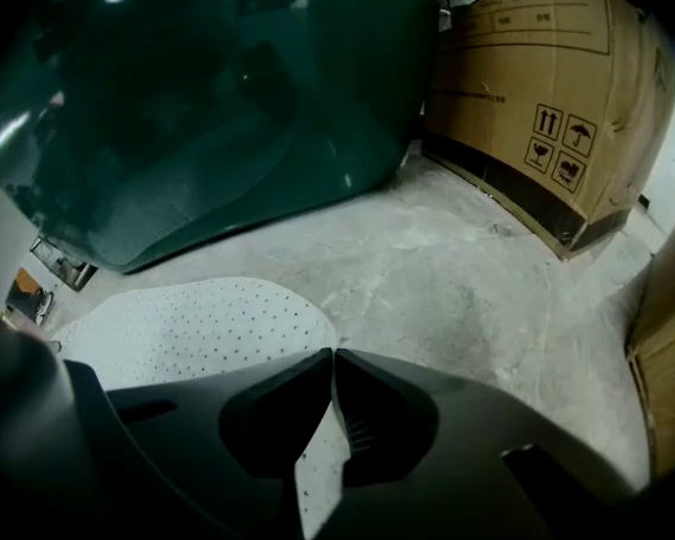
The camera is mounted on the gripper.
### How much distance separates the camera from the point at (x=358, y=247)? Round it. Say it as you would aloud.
Nine inches

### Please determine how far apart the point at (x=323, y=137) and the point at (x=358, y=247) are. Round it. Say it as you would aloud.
Six inches

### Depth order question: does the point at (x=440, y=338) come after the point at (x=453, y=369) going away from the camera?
Yes

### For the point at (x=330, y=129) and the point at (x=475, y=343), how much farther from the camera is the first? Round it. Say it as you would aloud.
Three inches

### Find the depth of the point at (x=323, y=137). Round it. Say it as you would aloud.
Eight inches

